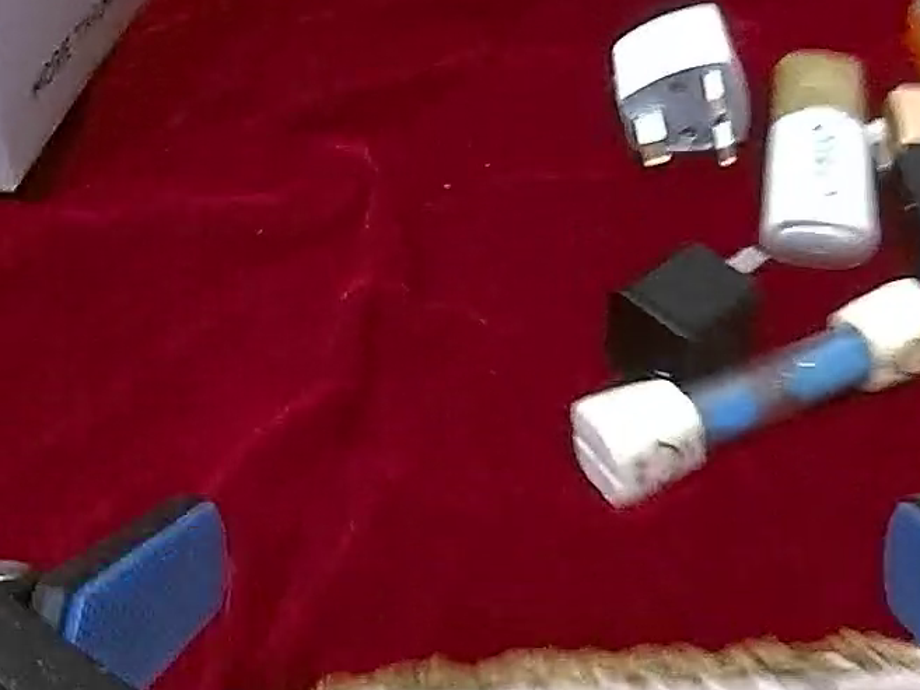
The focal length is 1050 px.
the white plug near x=678, y=80 grasp width: 0.039 m.
the white plug near x=678, y=80 observed depth: 0.305 m.
